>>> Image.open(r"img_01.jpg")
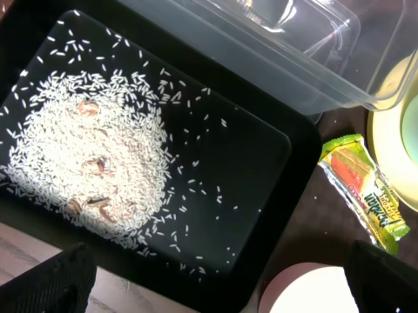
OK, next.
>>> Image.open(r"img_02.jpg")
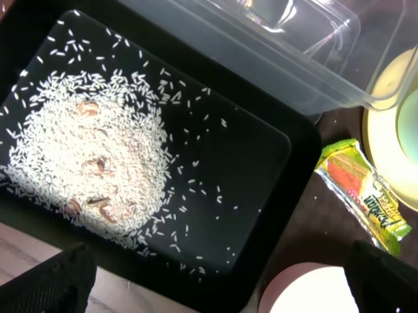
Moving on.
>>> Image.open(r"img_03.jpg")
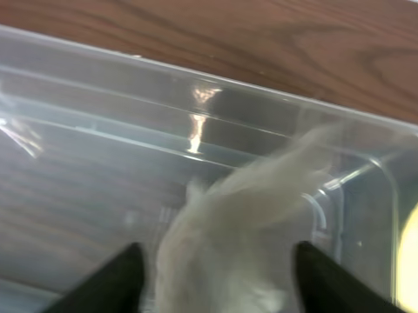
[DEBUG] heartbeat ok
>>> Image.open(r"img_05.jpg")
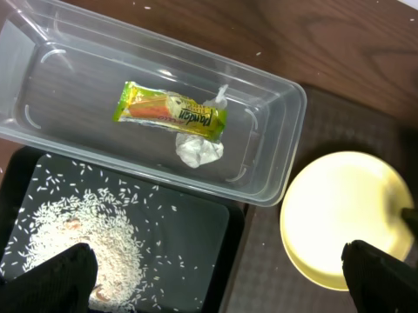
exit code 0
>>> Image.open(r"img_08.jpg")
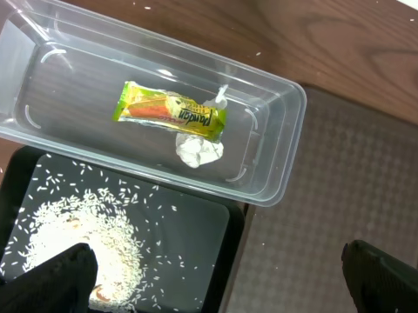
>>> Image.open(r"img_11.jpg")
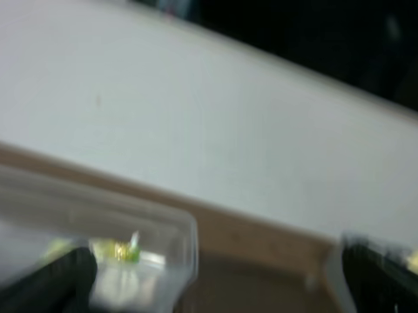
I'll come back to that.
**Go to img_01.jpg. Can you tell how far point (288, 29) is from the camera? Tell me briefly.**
Looks like 29.0cm.

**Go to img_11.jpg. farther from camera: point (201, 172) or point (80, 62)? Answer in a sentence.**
Point (201, 172) is deeper.

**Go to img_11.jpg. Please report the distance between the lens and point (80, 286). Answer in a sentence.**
That's 8.4cm.

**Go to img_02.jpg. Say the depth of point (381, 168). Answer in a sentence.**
I'd estimate 29.4cm.

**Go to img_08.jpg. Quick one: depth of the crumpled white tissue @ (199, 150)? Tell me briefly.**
34.5cm or so.

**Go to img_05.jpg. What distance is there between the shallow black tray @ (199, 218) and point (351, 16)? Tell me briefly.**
Looks like 38.0cm.

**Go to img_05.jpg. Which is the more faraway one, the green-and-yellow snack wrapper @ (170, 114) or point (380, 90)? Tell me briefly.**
Probably point (380, 90).

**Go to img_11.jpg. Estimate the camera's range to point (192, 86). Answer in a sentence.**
I'd say 61.5cm.

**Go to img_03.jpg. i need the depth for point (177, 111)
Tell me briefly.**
Around 17.6cm.

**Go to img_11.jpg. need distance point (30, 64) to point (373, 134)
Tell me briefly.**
About 78.1cm.

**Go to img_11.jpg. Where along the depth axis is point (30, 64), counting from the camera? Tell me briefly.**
Maybe 59.4cm.

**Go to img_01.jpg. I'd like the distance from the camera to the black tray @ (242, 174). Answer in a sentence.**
It's about 27.6cm away.

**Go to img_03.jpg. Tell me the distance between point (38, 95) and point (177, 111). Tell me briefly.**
11.0cm or so.

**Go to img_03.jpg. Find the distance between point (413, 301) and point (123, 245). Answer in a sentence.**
My estimate is 20.9cm.

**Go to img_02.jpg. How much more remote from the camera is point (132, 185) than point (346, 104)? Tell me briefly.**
Around 4.7cm, I think.

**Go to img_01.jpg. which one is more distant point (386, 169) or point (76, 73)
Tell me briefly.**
Point (386, 169), I'd say.

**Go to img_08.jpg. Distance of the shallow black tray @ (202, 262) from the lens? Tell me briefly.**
Approximately 37.1cm.

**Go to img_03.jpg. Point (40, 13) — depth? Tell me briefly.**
28.1cm from the camera.

